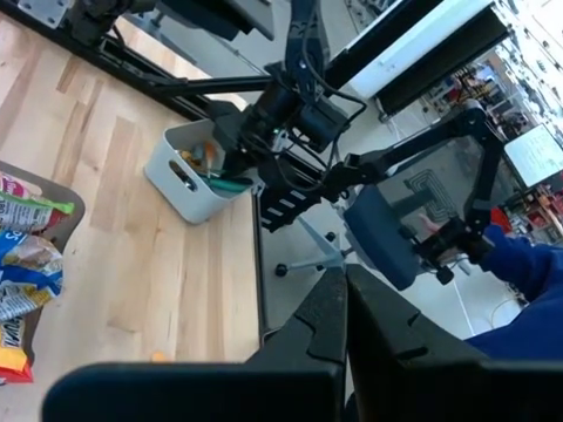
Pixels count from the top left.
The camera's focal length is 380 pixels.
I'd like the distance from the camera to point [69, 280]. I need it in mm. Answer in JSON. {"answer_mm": 446}
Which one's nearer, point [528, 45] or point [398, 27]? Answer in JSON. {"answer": "point [398, 27]"}
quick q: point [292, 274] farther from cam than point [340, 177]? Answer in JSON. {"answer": true}
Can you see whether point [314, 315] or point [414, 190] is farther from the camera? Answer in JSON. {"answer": "point [414, 190]"}
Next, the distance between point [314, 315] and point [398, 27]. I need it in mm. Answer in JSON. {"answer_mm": 665}
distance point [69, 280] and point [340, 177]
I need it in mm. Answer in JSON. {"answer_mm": 644}
